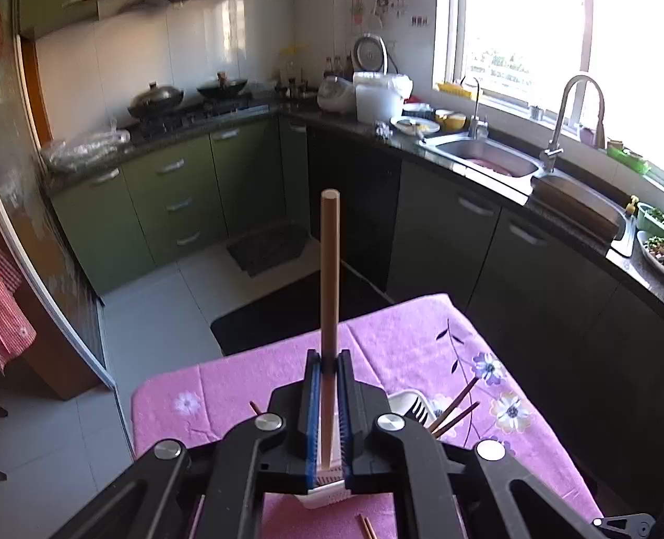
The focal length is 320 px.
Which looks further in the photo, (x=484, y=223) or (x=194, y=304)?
(x=194, y=304)

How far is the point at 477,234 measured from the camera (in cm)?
92.1

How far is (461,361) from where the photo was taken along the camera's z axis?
0.483m

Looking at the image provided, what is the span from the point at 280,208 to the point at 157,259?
81.6 centimetres

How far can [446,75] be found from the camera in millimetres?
1351

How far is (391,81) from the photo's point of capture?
3.715ft

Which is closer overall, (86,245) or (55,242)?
(55,242)

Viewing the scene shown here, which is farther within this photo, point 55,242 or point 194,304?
point 194,304

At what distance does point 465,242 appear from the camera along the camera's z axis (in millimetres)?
974

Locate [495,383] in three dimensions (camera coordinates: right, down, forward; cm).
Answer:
(26.4, 18.0, 44.6)

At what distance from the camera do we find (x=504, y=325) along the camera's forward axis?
0.952 m

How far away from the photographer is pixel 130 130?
145.0cm

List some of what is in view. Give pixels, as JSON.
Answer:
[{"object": "pale chopstick", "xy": [330, 273]}]

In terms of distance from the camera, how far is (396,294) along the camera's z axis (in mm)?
1426

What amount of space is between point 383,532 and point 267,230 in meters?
1.860

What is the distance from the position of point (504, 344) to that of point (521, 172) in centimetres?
64.2

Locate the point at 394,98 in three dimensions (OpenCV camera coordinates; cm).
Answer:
(26.1, -71.1, 118.0)

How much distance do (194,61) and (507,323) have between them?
2.142 metres
